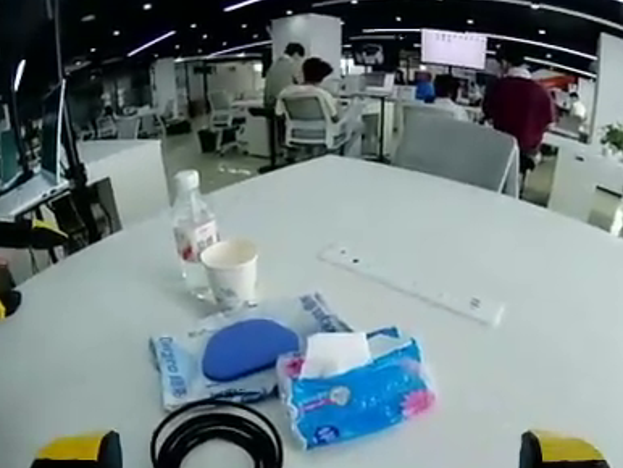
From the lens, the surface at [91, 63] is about 451.8 centimetres away.
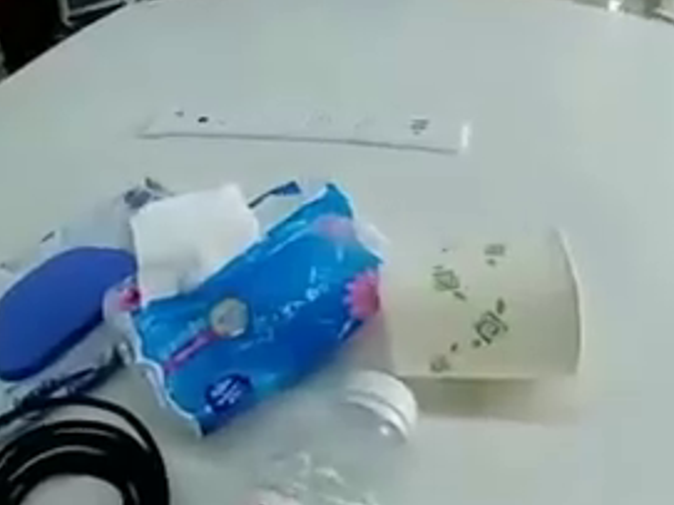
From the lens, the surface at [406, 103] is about 48.5 centimetres away.
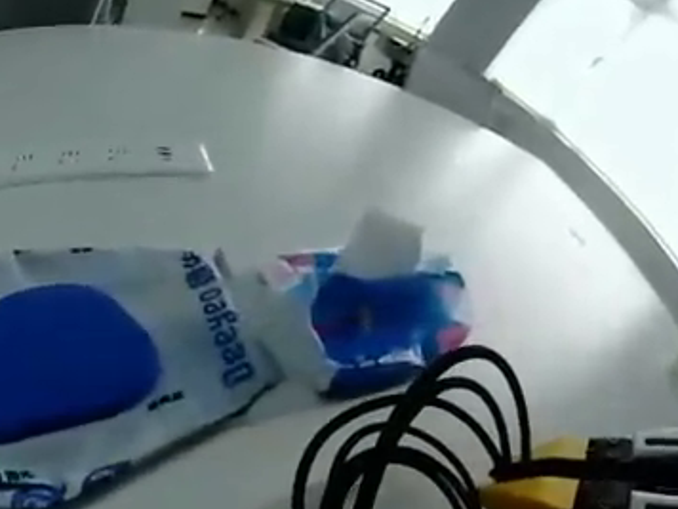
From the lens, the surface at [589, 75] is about 185.2 centimetres away.
